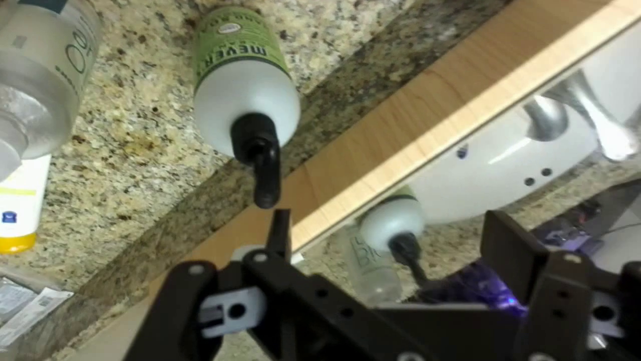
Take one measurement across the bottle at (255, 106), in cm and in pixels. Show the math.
Actual span ≈ 6.6 cm
Opposite edges: (194, 108), (299, 106)
Span in the image = √((299 − 194)² + (108 − 106)²) = 105 px
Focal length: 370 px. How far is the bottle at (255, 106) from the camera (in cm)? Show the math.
Distance from the camera = focal length × actual span ÷ span in the image = 370 × 6.6 ÷ 105 = 23.3 cm
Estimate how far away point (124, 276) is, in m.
0.43
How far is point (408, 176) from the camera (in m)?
0.28
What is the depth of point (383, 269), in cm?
48.2
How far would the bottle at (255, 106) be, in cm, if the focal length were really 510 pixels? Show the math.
Distance from the camera = focal length × actual span ÷ span in the image = 510 × 6.6 ÷ 105 = 32.1 cm
